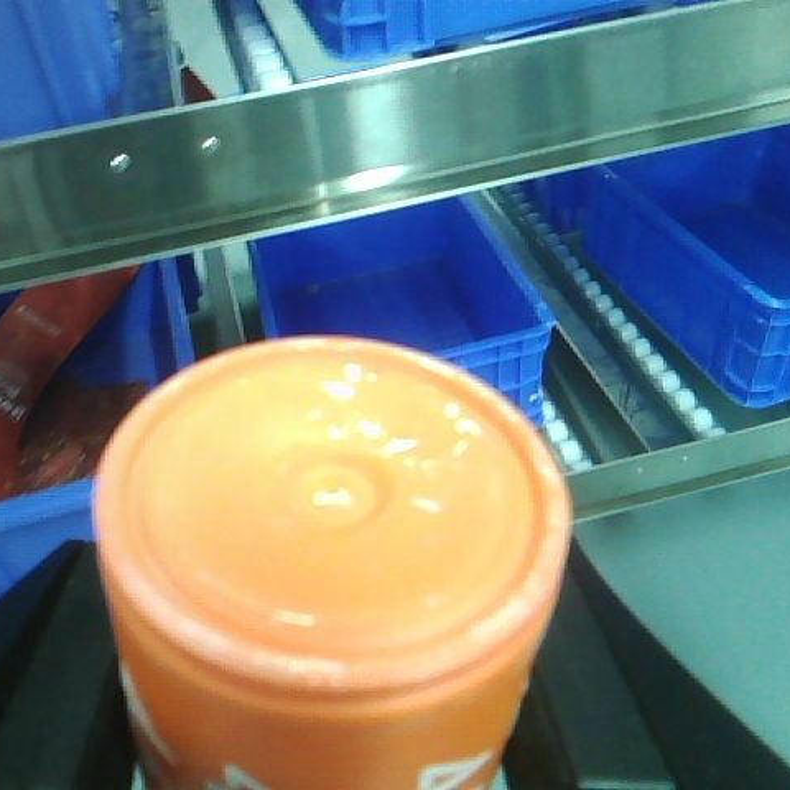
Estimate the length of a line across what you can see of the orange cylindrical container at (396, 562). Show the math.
Real size ≈ 4.7 cm
Edge pixels: (99, 562), (565, 562)
Apparent size = 565 - 99 = 466 px
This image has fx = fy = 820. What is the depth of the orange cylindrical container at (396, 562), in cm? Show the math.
Depth = focal length × real size / apparent size = 820 × 4.7 / 466 = 8.3 cm
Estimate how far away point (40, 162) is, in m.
0.471
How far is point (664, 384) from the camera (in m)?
1.091
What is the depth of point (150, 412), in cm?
9.6
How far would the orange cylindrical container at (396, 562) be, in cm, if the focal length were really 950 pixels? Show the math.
Depth = focal length × real size / apparent size = 950 × 4.7 / 466 = 9.6 cm
